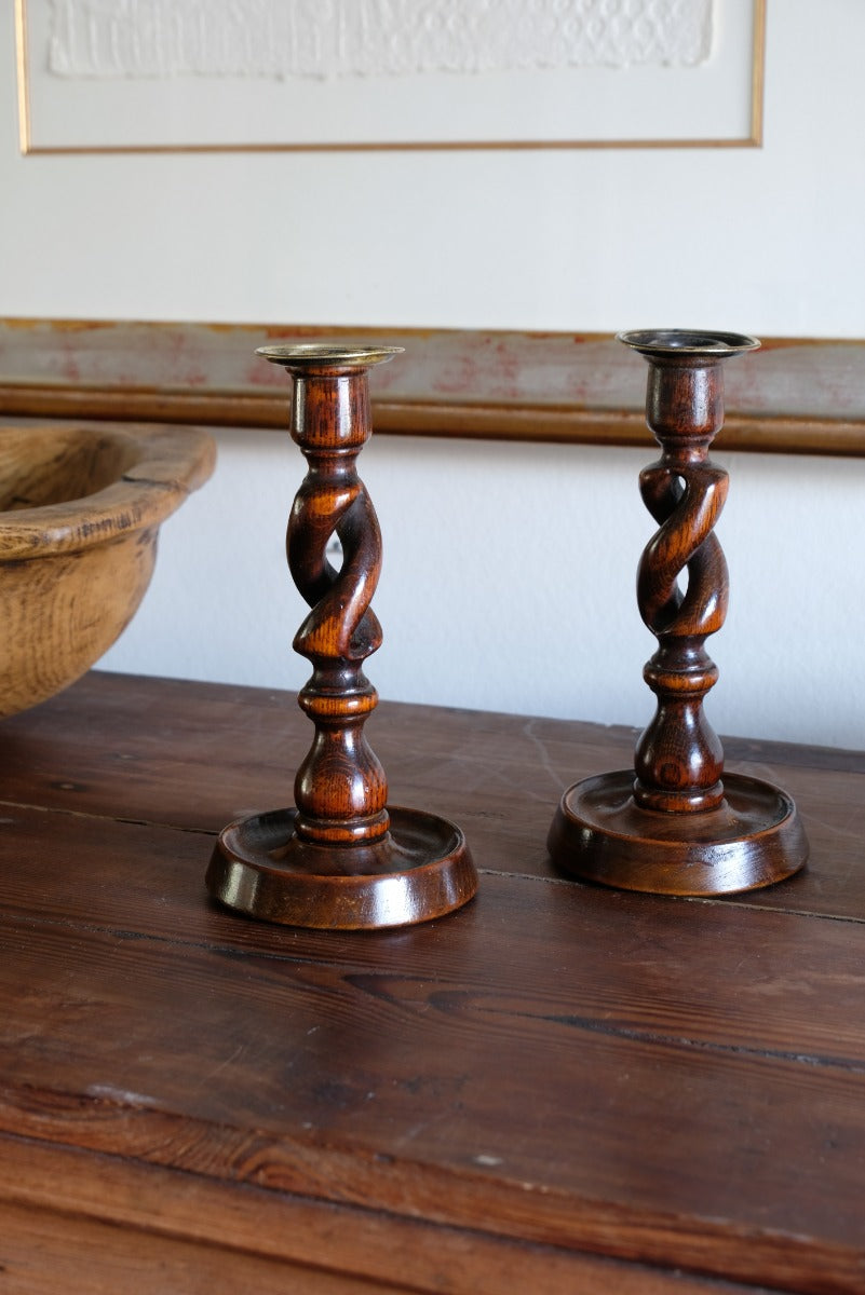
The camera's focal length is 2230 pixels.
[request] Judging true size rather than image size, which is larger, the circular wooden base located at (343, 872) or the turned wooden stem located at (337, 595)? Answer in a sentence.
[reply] That's the turned wooden stem.
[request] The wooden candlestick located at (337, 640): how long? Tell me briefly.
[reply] Best guess, 255 millimeters.
